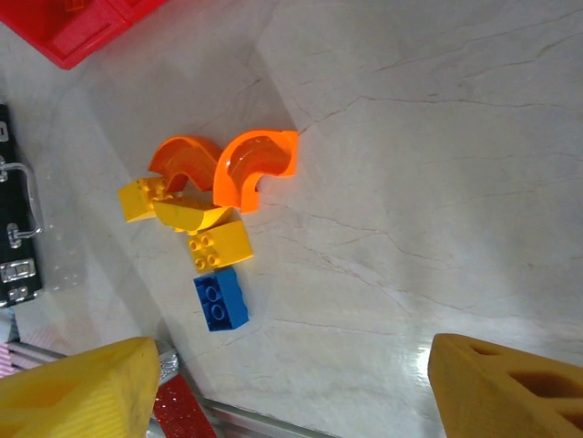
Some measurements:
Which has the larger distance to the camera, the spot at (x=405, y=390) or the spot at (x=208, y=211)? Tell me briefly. The more distant is the spot at (x=208, y=211).
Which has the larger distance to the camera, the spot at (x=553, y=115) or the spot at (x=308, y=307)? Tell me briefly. The more distant is the spot at (x=308, y=307).
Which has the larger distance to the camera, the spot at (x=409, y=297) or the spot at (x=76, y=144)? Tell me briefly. The more distant is the spot at (x=76, y=144).
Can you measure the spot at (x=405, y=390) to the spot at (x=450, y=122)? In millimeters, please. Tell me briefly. Somewhere around 173 mm.
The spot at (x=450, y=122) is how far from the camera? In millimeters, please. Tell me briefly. Close to 197 mm.
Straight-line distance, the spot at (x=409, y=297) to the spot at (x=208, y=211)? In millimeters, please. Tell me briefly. That's roughly 157 mm.
